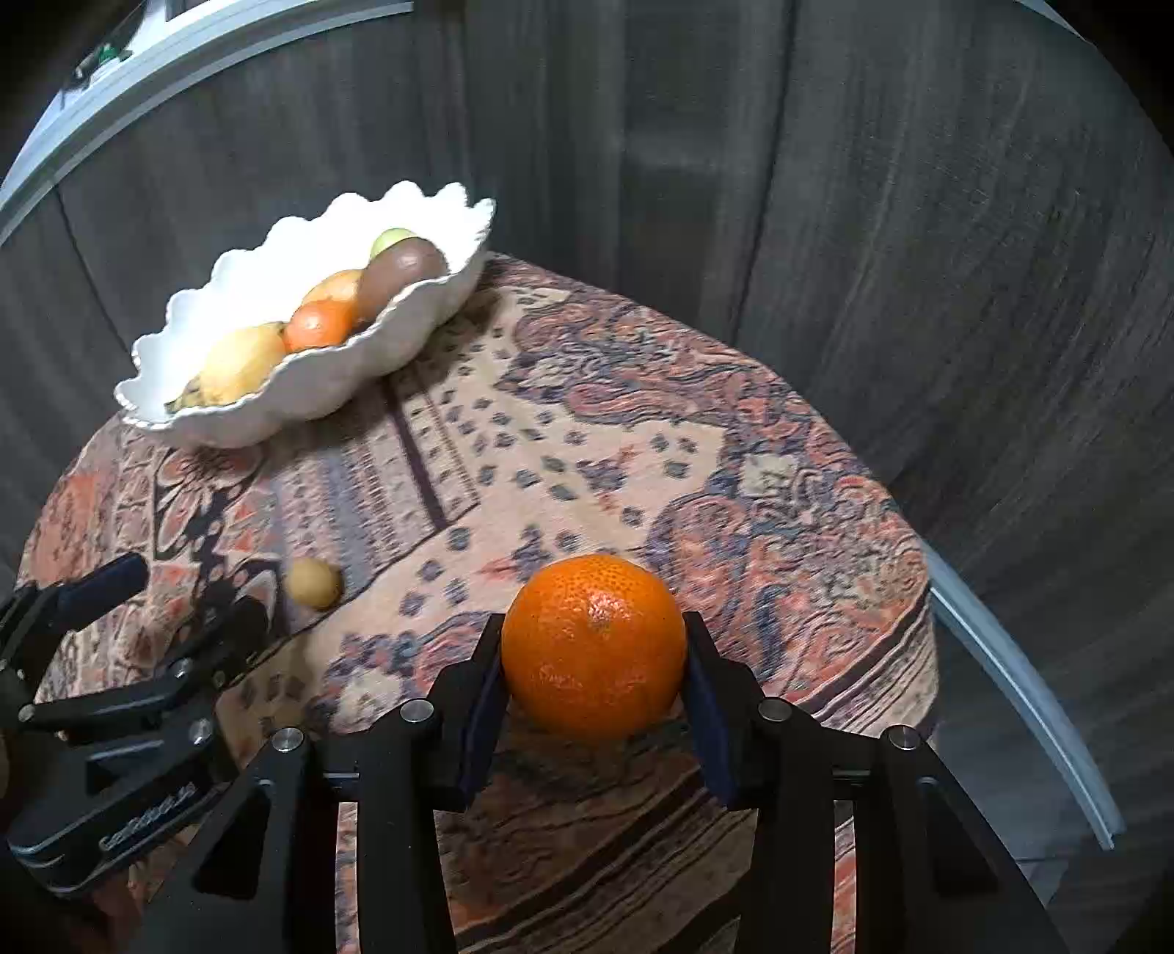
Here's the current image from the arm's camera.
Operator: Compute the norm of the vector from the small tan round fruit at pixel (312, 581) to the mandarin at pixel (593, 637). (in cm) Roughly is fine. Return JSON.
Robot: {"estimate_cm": 13}
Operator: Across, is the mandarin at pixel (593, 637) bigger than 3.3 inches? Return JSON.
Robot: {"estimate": false}
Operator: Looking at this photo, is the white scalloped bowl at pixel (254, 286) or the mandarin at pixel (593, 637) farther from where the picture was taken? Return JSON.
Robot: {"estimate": "white scalloped bowl"}
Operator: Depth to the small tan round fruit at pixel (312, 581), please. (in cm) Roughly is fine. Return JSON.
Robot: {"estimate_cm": 15}
